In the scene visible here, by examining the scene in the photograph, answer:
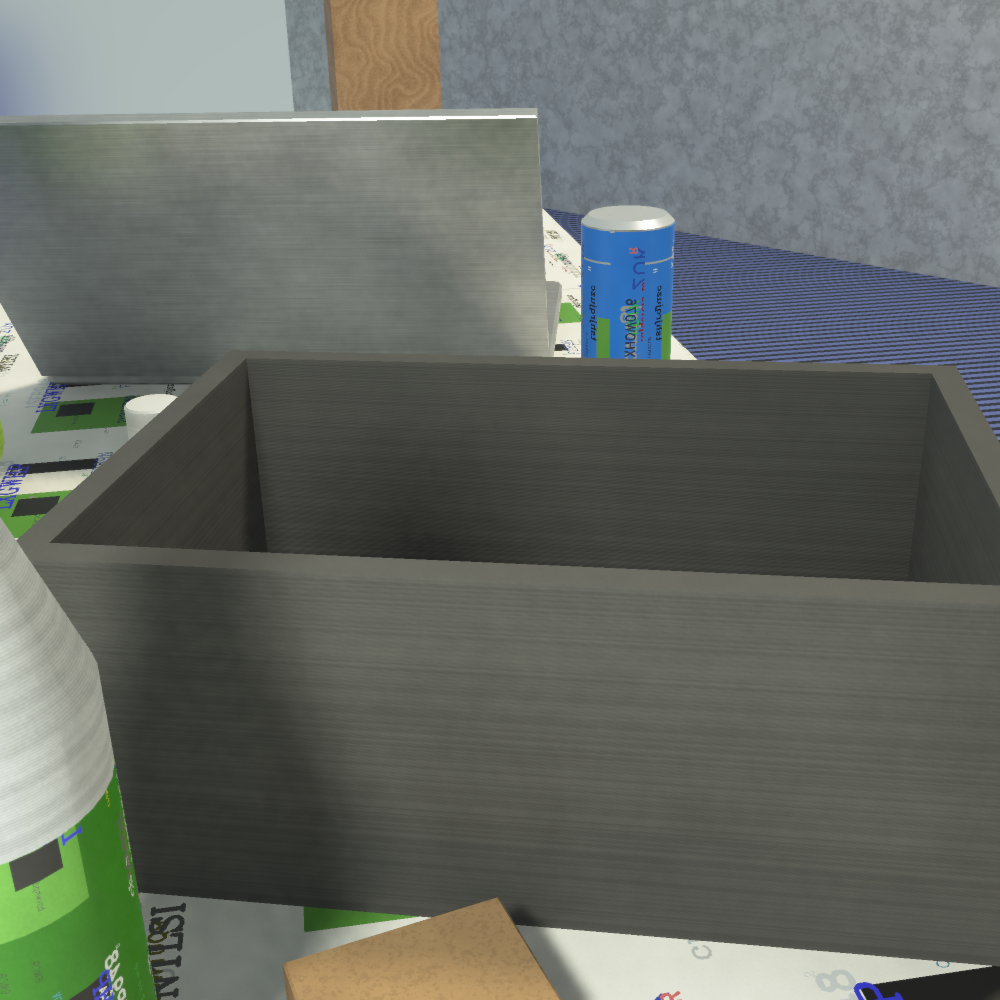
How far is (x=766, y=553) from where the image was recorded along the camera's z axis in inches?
21.19

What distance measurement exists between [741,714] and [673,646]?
0.092ft

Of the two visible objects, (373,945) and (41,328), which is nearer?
(373,945)

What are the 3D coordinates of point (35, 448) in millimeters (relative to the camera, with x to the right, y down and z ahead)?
(-284, -32, 779)

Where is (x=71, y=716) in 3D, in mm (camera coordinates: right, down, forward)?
(-87, 44, 257)

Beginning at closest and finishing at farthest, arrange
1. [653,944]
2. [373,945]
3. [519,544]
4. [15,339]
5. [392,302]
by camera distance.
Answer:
[373,945], [653,944], [519,544], [392,302], [15,339]

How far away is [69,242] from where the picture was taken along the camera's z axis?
0.776 m

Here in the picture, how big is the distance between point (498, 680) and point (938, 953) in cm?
15.5

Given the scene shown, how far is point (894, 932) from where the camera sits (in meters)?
0.375

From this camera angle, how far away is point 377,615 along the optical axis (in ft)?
1.170

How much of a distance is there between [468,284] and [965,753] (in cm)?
50.6

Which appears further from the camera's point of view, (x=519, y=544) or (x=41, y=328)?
(x=41, y=328)

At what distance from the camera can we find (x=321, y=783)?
38.4cm

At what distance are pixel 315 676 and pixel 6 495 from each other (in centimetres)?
41.5

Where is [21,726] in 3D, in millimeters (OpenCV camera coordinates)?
(-93, 44, 248)

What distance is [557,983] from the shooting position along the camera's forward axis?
372 mm

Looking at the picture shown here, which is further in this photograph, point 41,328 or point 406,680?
point 41,328

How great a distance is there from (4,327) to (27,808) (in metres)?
0.858

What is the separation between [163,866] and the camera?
406 mm

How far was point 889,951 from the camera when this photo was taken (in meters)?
0.378

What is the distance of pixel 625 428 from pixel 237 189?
0.326 m

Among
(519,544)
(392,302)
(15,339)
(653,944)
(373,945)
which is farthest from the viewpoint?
(15,339)

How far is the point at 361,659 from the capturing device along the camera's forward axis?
0.363 meters
